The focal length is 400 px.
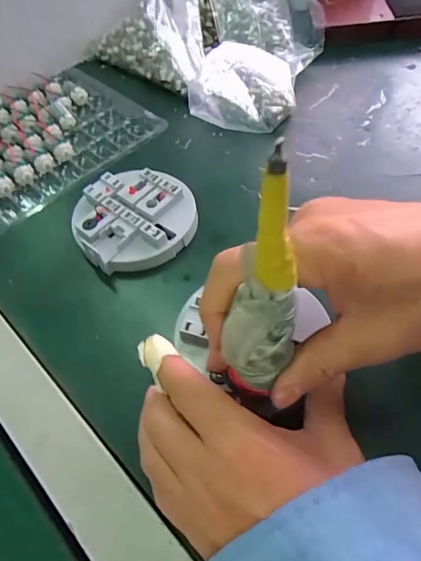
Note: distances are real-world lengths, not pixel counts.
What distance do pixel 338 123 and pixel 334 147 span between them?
37 millimetres

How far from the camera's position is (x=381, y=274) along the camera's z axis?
172 millimetres

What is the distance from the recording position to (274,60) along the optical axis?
0.415 meters

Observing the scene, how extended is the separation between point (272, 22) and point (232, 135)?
187 mm

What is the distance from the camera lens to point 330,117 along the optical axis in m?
0.413

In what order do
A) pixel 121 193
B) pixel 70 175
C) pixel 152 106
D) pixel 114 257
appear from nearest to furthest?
pixel 114 257 → pixel 121 193 → pixel 70 175 → pixel 152 106

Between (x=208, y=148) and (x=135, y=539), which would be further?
(x=208, y=148)

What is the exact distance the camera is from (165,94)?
0.460m

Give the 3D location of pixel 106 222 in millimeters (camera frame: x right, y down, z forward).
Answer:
(-84, -47, 325)

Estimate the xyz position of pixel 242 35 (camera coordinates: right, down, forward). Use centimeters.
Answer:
(3.9, -29.8, 48.7)

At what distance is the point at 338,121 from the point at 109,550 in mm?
408

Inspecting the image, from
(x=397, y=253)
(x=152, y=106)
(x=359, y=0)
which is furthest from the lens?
(x=359, y=0)

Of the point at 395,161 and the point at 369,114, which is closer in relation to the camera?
the point at 395,161

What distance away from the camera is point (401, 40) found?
46.9cm

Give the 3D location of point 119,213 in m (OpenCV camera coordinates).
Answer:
(-0.075, -0.055, 0.329)

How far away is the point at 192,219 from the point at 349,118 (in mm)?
209

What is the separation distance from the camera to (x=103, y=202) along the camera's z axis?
0.338m

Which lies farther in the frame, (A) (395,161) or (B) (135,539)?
(A) (395,161)

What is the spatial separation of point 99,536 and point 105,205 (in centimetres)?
23.5

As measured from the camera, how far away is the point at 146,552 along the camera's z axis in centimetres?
21.4

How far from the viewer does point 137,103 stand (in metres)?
0.440

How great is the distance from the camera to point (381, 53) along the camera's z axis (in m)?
0.468

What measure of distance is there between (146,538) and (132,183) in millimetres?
263
